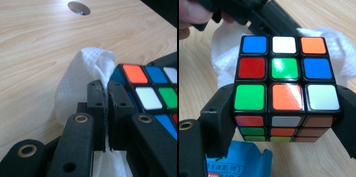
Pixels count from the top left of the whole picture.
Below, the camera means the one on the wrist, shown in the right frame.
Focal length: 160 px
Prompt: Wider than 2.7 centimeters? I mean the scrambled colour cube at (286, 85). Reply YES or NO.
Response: YES

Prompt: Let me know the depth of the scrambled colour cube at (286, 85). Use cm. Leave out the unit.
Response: 7.6

